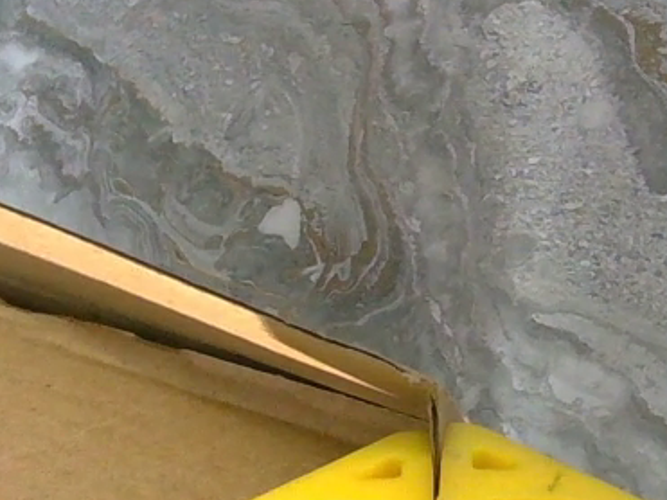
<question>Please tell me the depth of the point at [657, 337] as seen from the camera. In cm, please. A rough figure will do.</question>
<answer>20 cm</answer>
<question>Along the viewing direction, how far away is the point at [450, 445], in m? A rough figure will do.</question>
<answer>0.09 m</answer>
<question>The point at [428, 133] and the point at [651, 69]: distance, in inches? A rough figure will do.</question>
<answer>3 in</answer>
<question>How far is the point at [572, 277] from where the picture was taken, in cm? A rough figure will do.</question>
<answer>22 cm</answer>
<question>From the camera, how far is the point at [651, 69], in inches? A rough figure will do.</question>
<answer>9 in</answer>
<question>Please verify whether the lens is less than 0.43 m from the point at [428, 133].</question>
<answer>Yes</answer>
